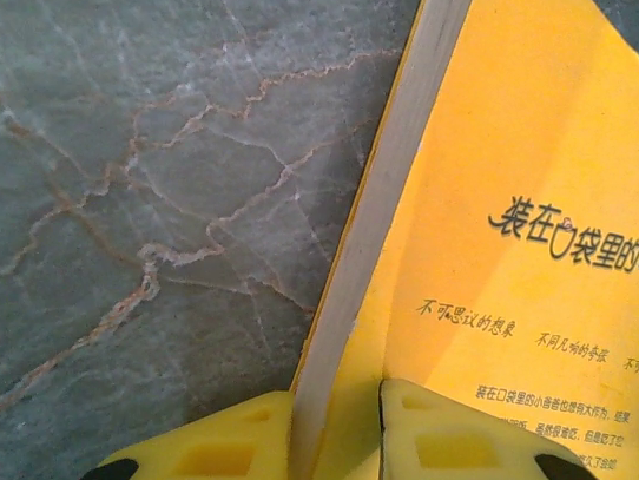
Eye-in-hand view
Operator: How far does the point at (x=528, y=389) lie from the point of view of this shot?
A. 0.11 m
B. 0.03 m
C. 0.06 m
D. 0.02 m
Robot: A
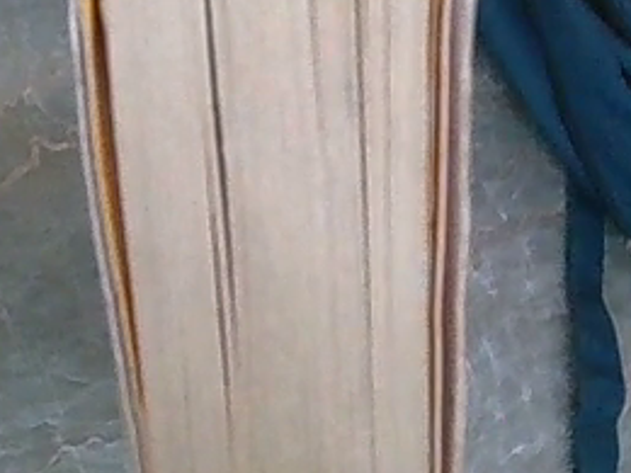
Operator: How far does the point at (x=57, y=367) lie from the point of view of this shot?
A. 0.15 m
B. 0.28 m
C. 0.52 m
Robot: B
